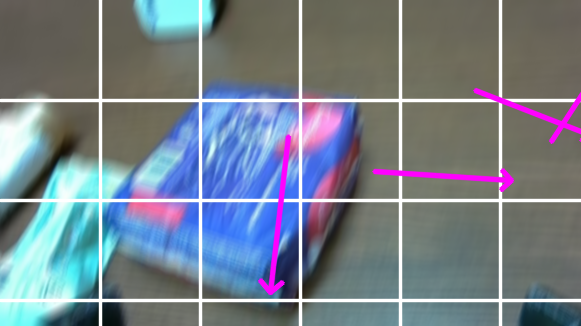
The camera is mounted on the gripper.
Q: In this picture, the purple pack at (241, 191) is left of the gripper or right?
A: left
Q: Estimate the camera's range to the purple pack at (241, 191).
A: It's 0.222 meters away.
